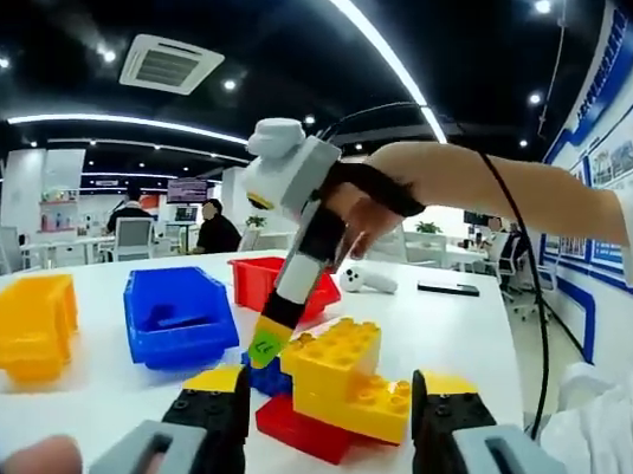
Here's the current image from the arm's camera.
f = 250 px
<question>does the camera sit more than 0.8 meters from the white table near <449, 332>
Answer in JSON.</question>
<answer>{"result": false}</answer>
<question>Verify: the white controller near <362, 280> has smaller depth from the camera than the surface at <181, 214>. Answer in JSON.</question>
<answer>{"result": true}</answer>
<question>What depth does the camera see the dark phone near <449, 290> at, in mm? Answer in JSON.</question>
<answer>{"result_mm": 557}</answer>
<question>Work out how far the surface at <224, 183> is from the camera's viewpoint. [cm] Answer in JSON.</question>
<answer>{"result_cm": 564.9}</answer>
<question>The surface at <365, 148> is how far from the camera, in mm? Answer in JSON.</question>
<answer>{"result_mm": 4801}</answer>
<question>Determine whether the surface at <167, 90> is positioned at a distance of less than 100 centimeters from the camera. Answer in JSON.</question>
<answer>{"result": false}</answer>
